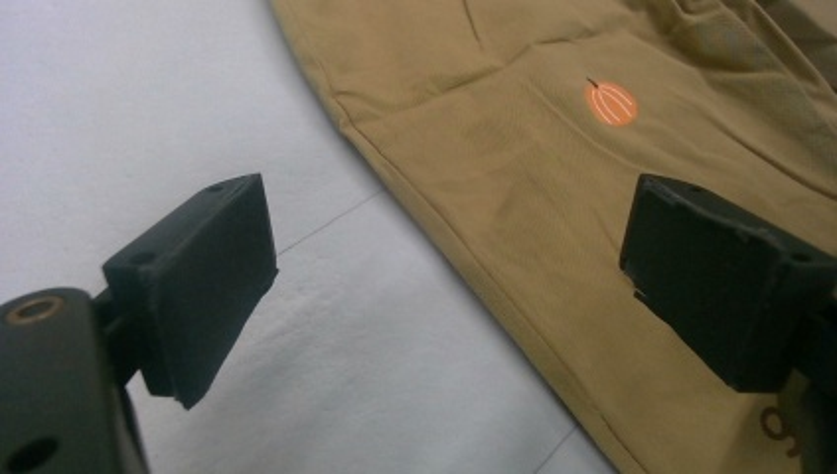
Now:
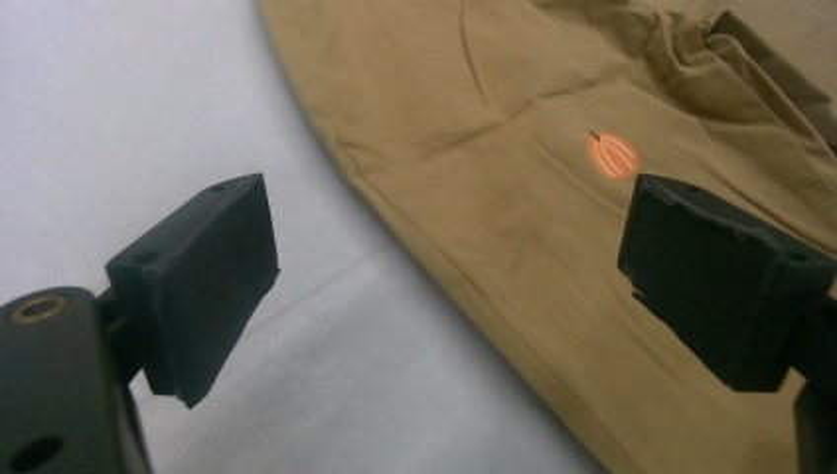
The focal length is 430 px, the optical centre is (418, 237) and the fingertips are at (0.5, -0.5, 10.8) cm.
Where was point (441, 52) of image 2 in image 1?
[439, 3]
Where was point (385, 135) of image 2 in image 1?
[380, 81]
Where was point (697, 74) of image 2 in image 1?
[700, 20]
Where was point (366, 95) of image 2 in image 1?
[359, 44]
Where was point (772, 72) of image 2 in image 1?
[778, 15]
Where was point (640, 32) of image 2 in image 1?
out of view
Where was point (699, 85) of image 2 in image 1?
[702, 33]
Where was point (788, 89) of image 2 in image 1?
[794, 34]
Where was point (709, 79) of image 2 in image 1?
[712, 26]
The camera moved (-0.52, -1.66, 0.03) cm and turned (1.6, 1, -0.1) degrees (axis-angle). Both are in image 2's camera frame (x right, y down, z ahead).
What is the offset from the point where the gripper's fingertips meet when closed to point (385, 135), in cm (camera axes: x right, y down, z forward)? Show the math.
Match in image 1: (380, 81)
Lens distortion: small
With the camera's turn undone = (380, 81) rotated by (-1.6, -1, 0.1) degrees = (373, 94)
Parallax in y = 94 - 135 = -41 px
Pixels from centre = 94 - 237 = -143 px
Depth = (focal length × move down - pixels from centre × move ahead) / parallax = (430 × (-1.66) - (-143) × 0.03) / (-41) = (-713.8 - (-4.29)) / (-41) = -709.51 / (-41) = 17.3 cm
Right of the camera = (x - centre x) × depth / focal length = (385 - 418) × 17.3 / 430 = -1.3 cm
Down from the camera = (y - centre y) × depth / focal length = (135 - 237) × 17.3 / 430 = -4.1 cm
From the fingertips = (right, down, depth) - fingertips = (-1.3, -4.1, 17.3) - (0.5, -0.5, 10.8) = (-1.8, -3.6, 6.5) cm
Would closing now pinch that exact spot? no
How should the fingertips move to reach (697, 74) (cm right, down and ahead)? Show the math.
Match in image 1: (700, 20)
Lens distortion: small
With the camera's turn undone = (700, 20) rotated by (-1.6, -1, 0.1) degrees = (686, 38)
Parallax in y = 38 - 74 = -36 px
Pixels from centre = 38 - 237 = -199 px
Depth = (focal length × move down - pixels from centre × move ahead) / parallax = (430 × (-1.66) - (-199) × 0.03) / (-36) = (-713.8 - (-5.97)) / (-36) = -707.83 / (-36) = 19.7 cm
Right of the camera ≈ 12.9 cm
Down from the camera ≈ -7.6 cm
From the fingertips = (right, down, depth) - fingertips = (12.9, -7.6, 19.7) - (0.5, -0.5, 10.8) = (12.4, -7.1, 8.9) cm
Would closing now pinch that exact spot? no
